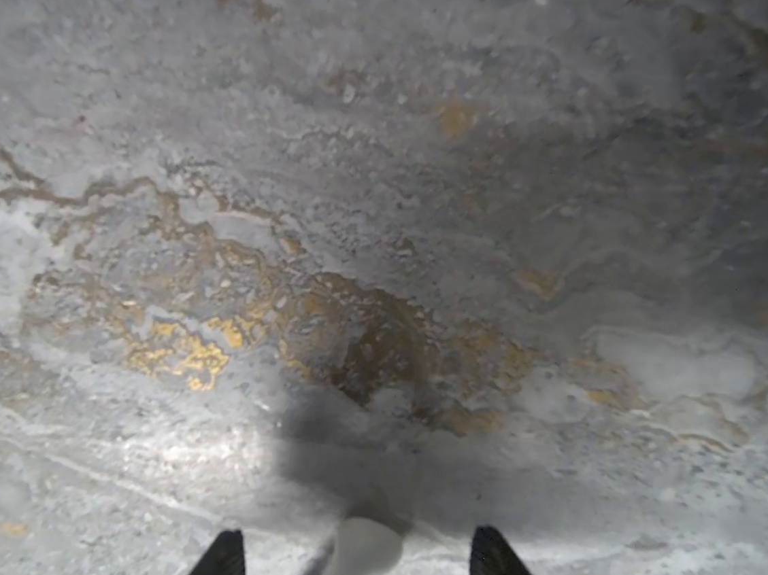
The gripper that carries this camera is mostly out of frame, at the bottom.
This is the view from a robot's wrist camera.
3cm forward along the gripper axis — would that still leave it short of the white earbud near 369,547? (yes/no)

No

